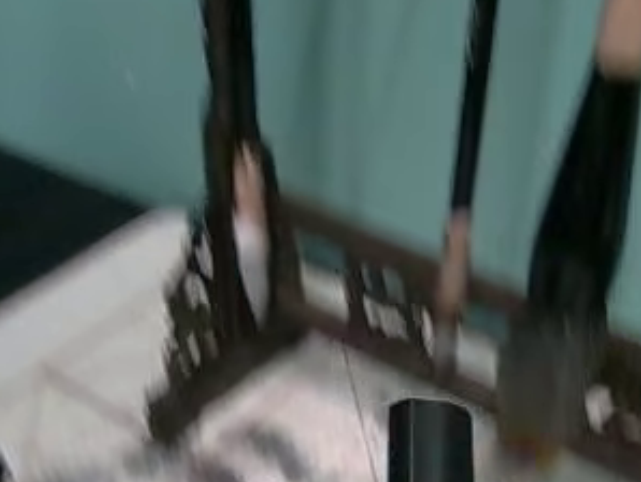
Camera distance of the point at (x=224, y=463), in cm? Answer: 29.1
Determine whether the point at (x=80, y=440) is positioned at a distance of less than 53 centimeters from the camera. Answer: yes
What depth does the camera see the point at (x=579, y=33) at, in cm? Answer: 32.6
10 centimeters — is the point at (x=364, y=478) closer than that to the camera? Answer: no
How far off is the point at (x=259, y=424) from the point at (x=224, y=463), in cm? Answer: 2.0
